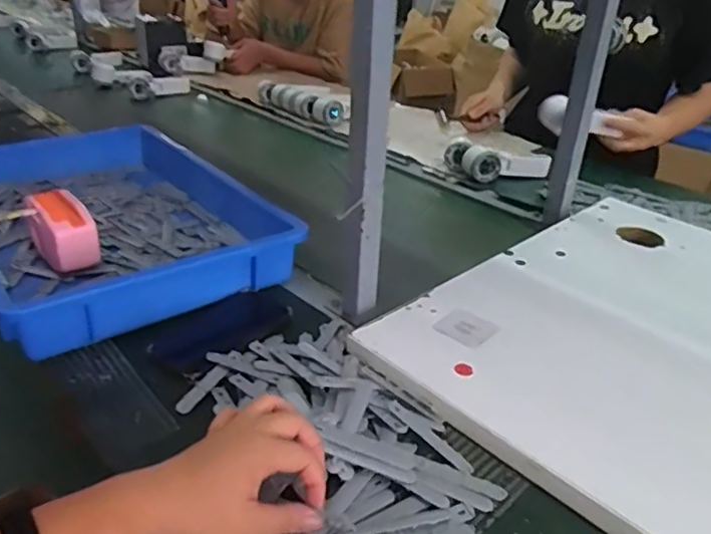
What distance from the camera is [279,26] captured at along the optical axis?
222.0cm

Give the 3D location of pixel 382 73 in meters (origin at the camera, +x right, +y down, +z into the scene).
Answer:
(0.026, -0.191, 0.617)

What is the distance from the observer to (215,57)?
6.969 feet

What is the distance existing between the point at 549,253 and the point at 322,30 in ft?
5.269

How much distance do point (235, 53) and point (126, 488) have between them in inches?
74.62

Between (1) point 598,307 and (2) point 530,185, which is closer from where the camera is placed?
(1) point 598,307

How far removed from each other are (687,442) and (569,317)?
176mm

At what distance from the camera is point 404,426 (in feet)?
1.922

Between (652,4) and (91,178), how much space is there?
116.0 cm

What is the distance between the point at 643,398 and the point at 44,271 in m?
0.750

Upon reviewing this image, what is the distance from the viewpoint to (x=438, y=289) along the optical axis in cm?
77.1

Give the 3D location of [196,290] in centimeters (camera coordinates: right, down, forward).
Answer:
(-19.4, 2.9, 74.0)

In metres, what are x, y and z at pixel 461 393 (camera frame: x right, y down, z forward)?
(0.104, 0.125, 0.620)

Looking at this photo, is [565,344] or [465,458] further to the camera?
[565,344]

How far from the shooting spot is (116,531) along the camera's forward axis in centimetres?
40.6

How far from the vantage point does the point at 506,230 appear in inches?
44.06

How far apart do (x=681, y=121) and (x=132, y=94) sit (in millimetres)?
1443

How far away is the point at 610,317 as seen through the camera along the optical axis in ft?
2.555

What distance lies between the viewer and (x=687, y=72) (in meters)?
1.379

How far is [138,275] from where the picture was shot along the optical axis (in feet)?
2.199

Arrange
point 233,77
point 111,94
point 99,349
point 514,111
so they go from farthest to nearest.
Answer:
point 233,77 > point 111,94 > point 514,111 > point 99,349

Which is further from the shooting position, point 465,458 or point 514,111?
point 514,111

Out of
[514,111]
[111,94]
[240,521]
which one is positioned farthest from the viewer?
[111,94]
